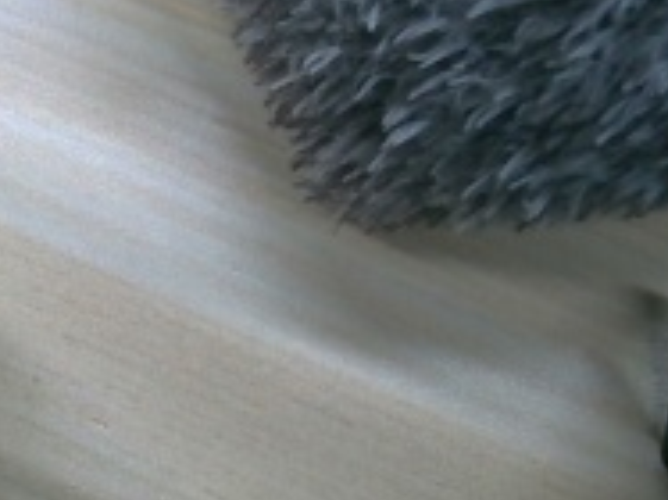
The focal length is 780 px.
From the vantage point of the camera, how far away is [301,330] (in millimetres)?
101

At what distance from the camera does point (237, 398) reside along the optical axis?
0.319 feet

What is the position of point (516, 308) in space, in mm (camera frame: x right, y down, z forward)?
(23, 8, 106)

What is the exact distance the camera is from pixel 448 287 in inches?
4.15

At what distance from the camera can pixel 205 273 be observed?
10.2 centimetres

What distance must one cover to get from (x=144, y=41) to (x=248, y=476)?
0.063 metres

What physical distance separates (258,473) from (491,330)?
3.5 cm

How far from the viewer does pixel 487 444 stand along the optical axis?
0.100 m

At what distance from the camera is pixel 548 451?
0.330ft

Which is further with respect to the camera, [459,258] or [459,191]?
[459,258]

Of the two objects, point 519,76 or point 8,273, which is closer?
point 519,76

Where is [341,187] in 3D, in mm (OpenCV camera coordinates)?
(0, -7, 89)

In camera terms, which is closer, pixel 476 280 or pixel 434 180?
pixel 434 180

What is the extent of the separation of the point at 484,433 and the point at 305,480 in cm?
2.3

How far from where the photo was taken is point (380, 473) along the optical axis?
0.318 ft

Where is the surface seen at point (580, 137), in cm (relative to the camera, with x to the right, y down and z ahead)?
(2.2, -1.0, 7.5)

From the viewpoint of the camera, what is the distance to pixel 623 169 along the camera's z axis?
0.077m

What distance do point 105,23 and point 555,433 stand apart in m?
0.084

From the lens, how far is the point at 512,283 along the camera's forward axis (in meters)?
0.107
